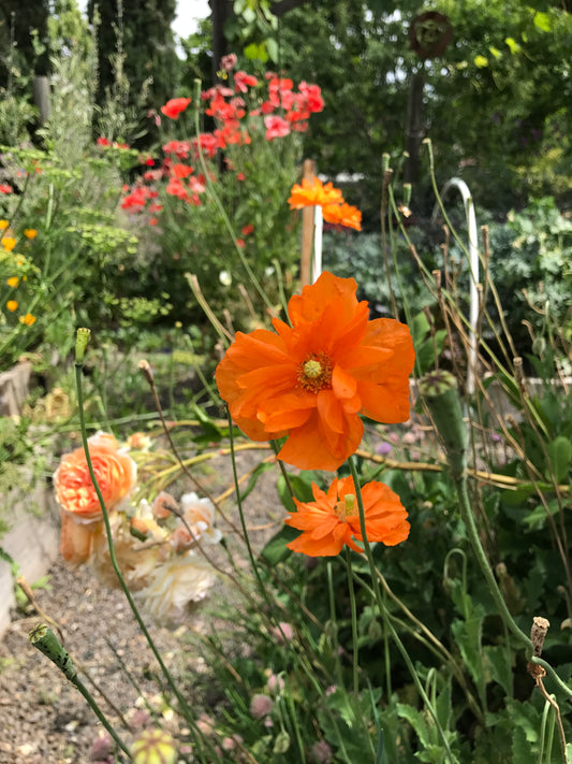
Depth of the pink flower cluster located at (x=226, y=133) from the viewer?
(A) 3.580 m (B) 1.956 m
B

